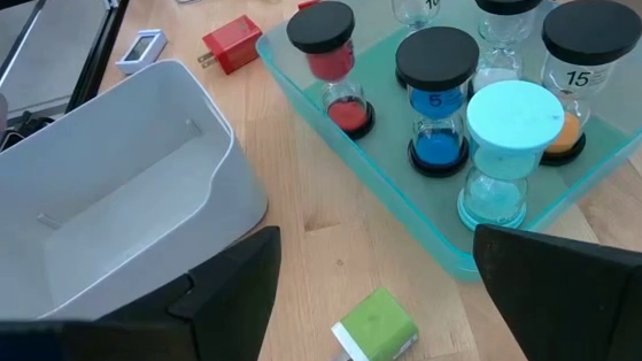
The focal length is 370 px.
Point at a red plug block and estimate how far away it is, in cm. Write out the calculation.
Position in the image: (230, 41)
Edge pixels: (219, 27), (241, 65)
Size in the image = √((241 − 219)² + (65 − 27)²) = 44 px
Physical size ≈ 4.9 cm
Depth = focal length × physical size / size in the image = 370 × 4.9 / 44 = 41.2 cm
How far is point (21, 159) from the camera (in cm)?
28.1
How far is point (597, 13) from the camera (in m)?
0.201
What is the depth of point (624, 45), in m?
0.185
